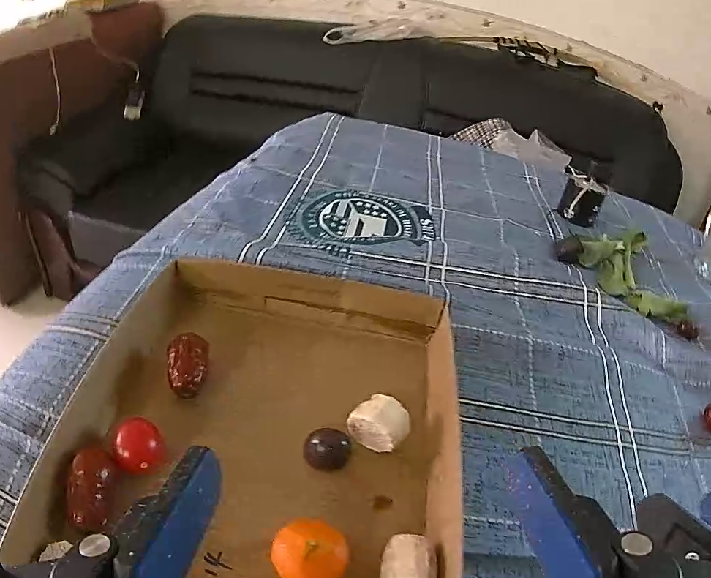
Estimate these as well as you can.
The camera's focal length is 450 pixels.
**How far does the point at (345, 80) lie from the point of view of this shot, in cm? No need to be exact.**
129 centimeters.

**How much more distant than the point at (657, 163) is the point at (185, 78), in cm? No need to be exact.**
24 centimeters.

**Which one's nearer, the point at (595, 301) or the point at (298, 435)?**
The point at (298, 435).

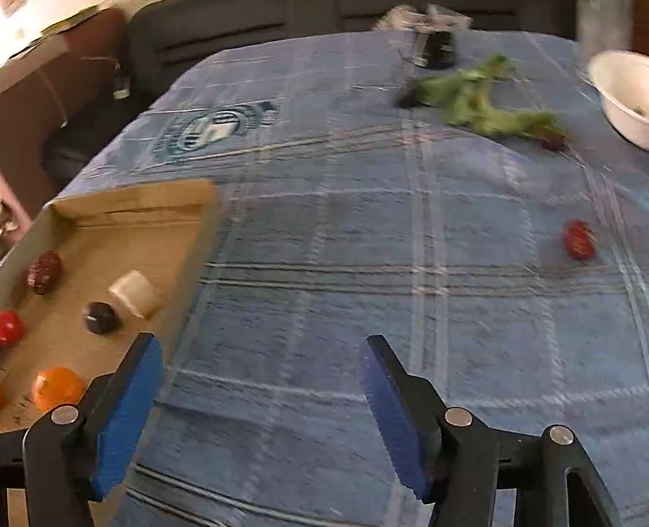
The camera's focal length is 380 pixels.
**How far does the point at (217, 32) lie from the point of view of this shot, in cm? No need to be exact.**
122 centimeters.

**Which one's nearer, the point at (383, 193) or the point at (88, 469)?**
The point at (88, 469).

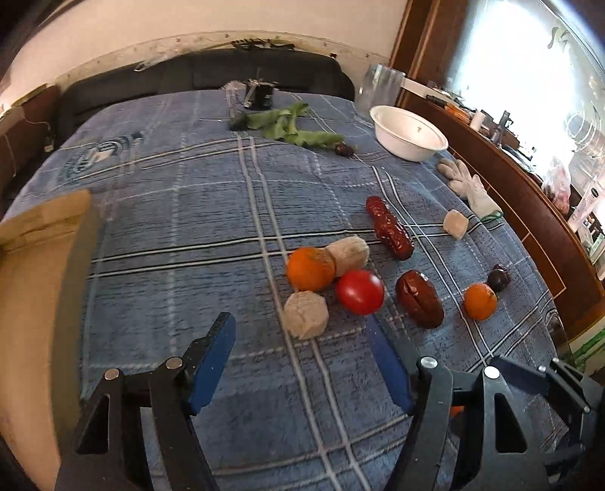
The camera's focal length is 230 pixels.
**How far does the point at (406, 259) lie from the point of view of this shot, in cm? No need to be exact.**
19 centimeters.

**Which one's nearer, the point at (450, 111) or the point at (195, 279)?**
The point at (195, 279).

